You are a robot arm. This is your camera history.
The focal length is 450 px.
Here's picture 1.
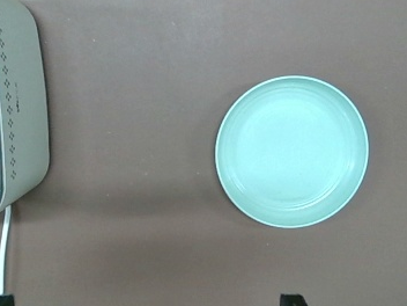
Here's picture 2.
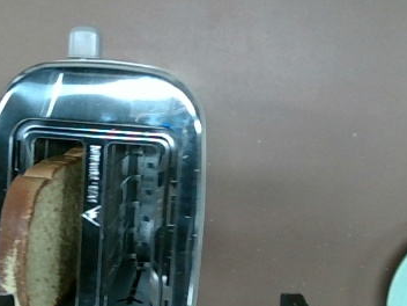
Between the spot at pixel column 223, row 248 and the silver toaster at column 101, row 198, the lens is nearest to the silver toaster at column 101, row 198.
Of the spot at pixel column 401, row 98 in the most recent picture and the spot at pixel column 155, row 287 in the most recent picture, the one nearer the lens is the spot at pixel column 155, row 287 in the most recent picture.
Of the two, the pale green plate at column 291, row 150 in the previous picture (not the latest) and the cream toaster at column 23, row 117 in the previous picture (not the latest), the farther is the pale green plate.
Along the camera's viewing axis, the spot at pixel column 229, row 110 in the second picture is 497 millimetres out.
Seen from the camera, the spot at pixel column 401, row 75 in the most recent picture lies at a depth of 500 millimetres.
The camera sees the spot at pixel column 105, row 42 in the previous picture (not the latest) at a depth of 576 millimetres.
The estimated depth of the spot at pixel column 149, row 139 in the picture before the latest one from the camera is 598 millimetres.
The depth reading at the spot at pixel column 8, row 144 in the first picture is 435 millimetres.
